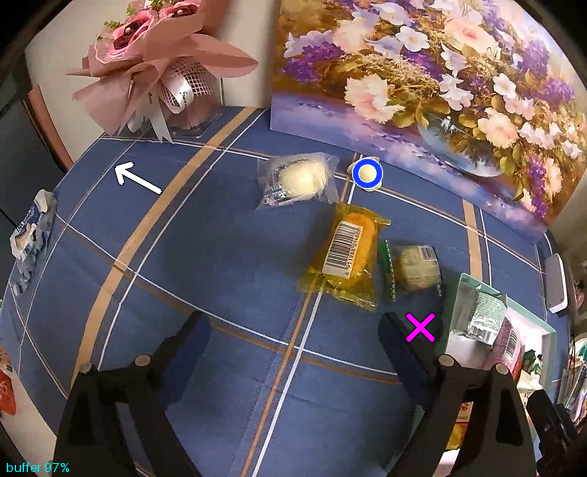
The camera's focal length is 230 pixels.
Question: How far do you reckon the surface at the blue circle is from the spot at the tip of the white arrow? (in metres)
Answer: 0.429

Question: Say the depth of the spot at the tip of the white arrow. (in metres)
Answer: 0.306

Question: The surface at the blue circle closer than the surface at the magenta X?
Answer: no

